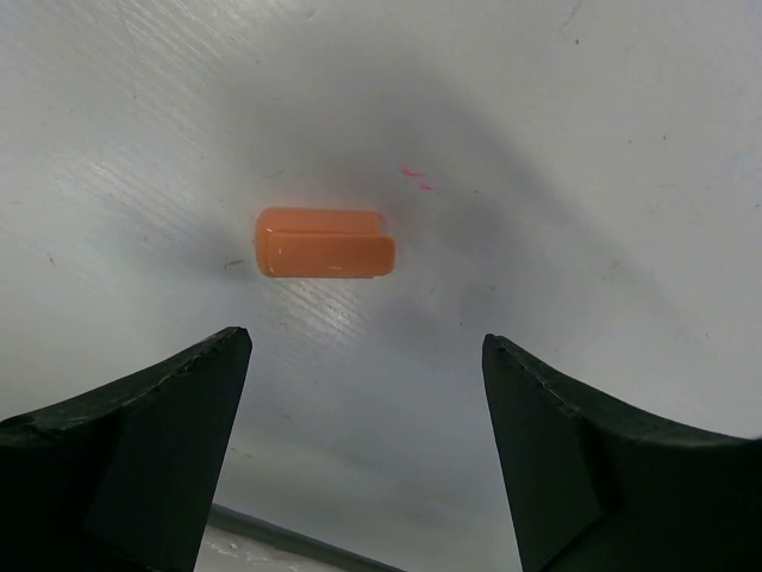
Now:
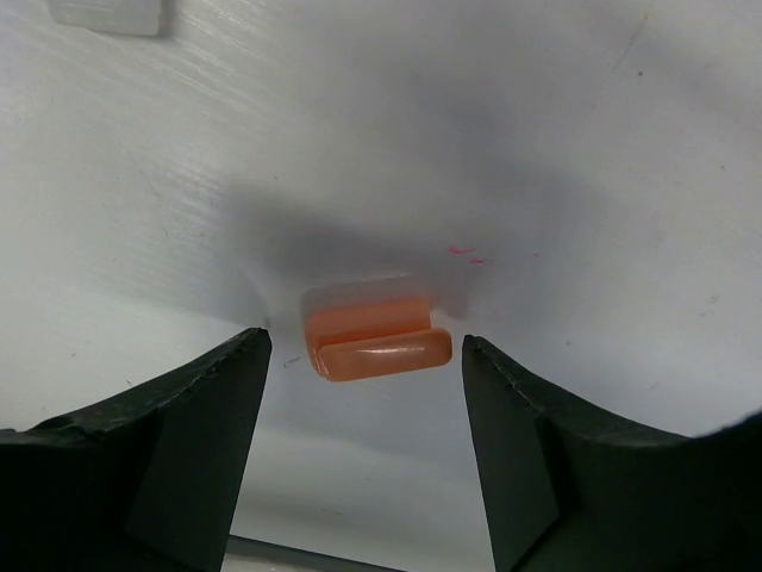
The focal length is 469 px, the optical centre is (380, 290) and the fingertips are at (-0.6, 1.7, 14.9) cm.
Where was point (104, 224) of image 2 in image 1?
[69, 68]
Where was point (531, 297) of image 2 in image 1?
[468, 233]
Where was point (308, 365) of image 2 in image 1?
[253, 263]
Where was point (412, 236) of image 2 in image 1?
[373, 149]
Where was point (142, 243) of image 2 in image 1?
[106, 100]
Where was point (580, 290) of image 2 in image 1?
[509, 234]
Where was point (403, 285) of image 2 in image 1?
[357, 198]
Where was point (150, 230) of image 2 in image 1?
[118, 86]
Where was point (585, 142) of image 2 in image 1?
[528, 93]
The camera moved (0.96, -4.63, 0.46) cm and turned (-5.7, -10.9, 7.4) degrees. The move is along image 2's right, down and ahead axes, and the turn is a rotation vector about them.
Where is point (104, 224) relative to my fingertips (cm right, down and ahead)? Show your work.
In image 1: (69, 68)
Lens distortion: small
Without the rotation = (69, 68) rotated by (5.7, 10.9, -7.4) degrees = (147, 70)
Parallax in y = 70 - 224 = -154 px
Pixels from centre = 70 - 290 = -220 px
Depth = (focal length * move down - pixels from centre * move ahead) / parallax = (469 * (-4.63) - (-220) * 0.46) / (-154) = (-2171.47 - (-101.2)) / (-154) = -2070.27 / (-154) = 13.4 cm
Right of the camera = (x - centre x) * depth / focal length = (104 - 380) * 13.4 / 469 = -7.9 cm
Down from the camera = (y - centre y) * depth / focal length = (224 - 290) * 13.4 / 469 = -1.9 cm
Offset = (right, down, depth) - fingertips = (-7.9, -1.9, 13.4) - (-0.6, 1.7, 14.9) = (-7.3, -3.6, -1.5) cm
Between the fingers? no
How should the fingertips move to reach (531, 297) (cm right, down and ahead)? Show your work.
In image 1: (468, 233)
Lens distortion: small
Without the rotation = (468, 233) rotated by (5.7, 10.9, -7.4) degrees = (555, 163)
Parallax in y = 163 - 297 = -134 px
Pixels from centre = 163 - 290 = -127 px
Depth = (focal length * move down - pixels from centre * move ahead) / parallax = (469 * (-4.63) - (-127) * 0.46) / (-134) = (-2171.47 - (-58.42)) / (-134) = -2113.05 / (-134) = 15.8 cm
Right of the camera = (x - centre x) * depth / focal length = (531 - 380) * 15.8 / 469 = 5.1 cm
Down from the camera = (y - centre y) * depth / focal length = (297 - 290) * 15.8 / 469 = 0.2 cm
Offset = (right, down, depth) - fingertips = (5.1, 0.2, 15.8) - (-0.6, 1.7, 14.9) = (5.7, -1.5, 0.9) cm
Between the fingers? no
